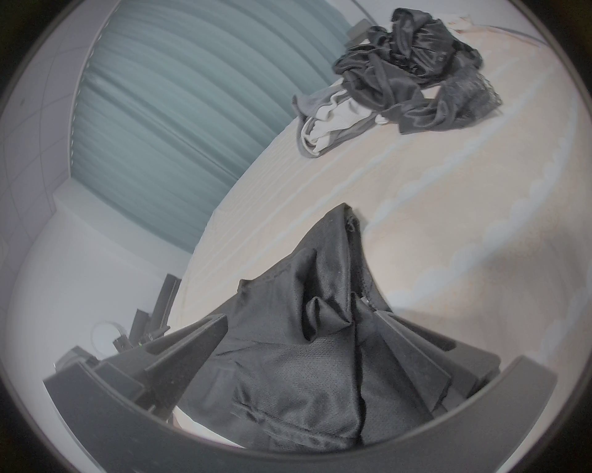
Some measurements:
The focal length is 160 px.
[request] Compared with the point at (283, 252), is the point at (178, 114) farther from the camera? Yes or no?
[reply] Yes.
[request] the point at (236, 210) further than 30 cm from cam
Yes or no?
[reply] Yes.
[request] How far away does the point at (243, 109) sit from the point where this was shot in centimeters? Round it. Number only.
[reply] 109
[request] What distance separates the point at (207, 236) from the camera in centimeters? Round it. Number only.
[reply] 95
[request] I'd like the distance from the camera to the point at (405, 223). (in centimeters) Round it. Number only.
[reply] 12
